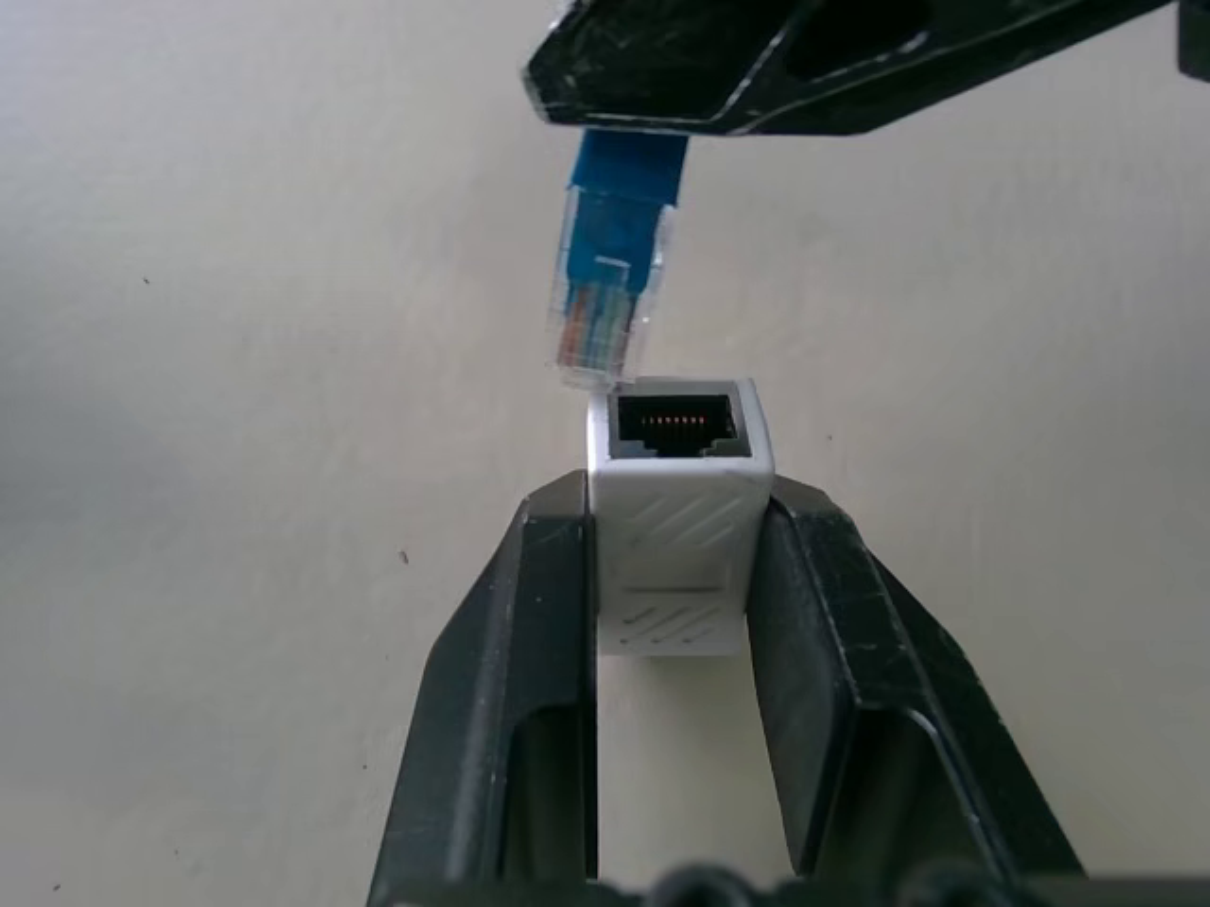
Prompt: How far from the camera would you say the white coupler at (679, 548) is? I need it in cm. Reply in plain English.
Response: Seen from the camera, the white coupler at (679, 548) lies at a depth of 8.8 cm.

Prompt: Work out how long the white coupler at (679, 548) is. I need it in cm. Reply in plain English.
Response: The longest side of the white coupler at (679, 548) is approximately 3.6 cm.

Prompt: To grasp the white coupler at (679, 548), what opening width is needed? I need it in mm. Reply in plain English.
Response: To grasp the white coupler at (679, 548), the gripper must open about 19 mm.

